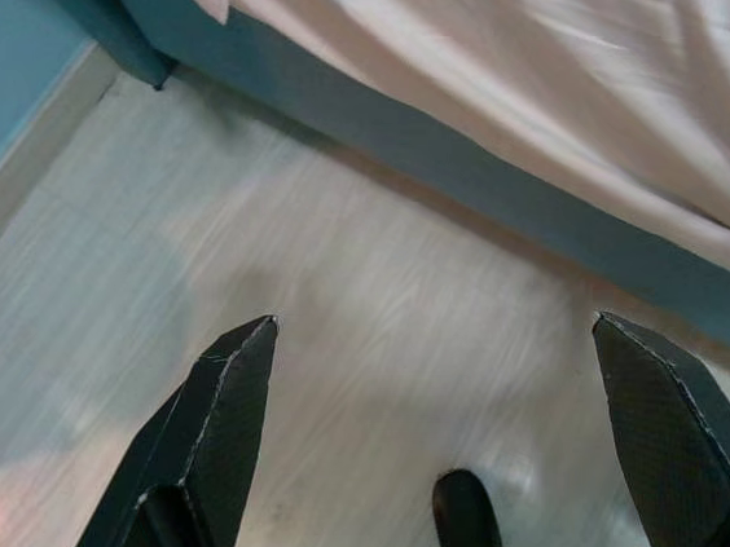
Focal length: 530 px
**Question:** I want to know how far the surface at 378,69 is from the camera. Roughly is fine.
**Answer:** 15 inches

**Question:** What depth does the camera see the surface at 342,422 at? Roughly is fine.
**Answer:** 26 inches

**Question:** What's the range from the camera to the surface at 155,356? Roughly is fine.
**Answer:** 27 inches

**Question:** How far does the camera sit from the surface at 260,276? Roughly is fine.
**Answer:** 28 inches

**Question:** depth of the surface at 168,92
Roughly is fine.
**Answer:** 31 inches

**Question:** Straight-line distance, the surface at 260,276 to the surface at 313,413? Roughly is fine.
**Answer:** 8 inches

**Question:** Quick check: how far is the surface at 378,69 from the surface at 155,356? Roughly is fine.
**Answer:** 20 inches

